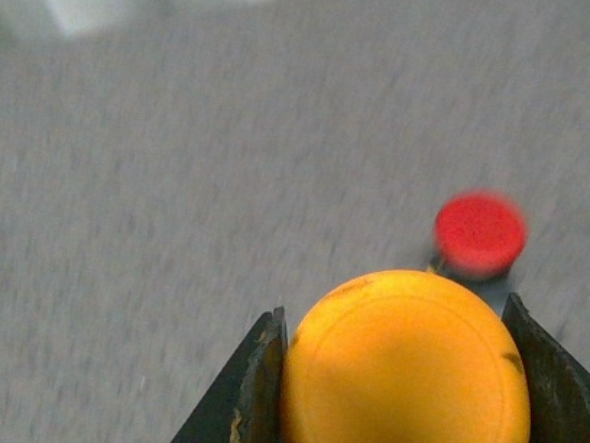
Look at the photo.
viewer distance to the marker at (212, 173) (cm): marker not found
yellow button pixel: (407, 422)
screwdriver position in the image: not in frame
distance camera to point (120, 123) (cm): 42.2
